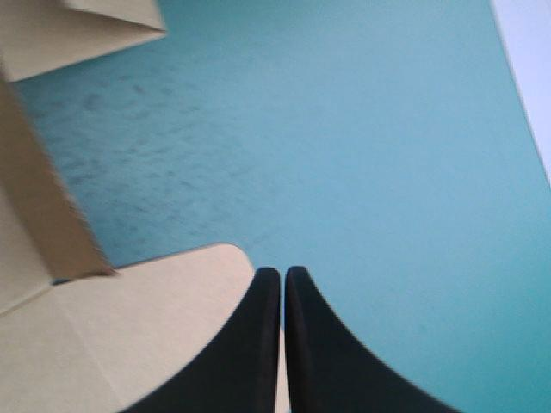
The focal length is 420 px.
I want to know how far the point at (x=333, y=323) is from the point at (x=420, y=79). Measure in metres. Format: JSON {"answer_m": 0.293}
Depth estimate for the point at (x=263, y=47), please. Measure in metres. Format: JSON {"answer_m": 0.274}
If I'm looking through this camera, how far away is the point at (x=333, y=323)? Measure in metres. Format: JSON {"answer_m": 0.088}
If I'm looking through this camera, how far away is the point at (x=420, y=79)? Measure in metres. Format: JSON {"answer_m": 0.338}
